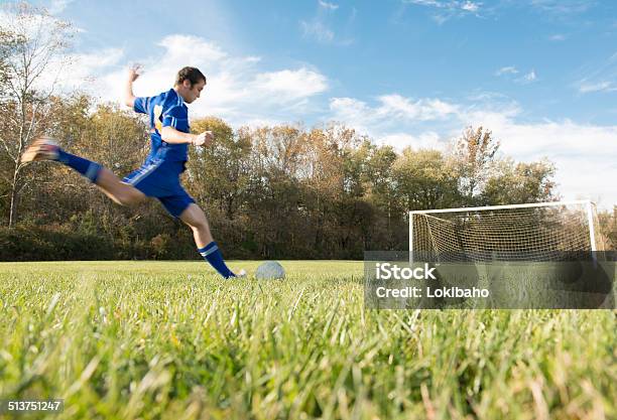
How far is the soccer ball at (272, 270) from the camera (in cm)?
599.4
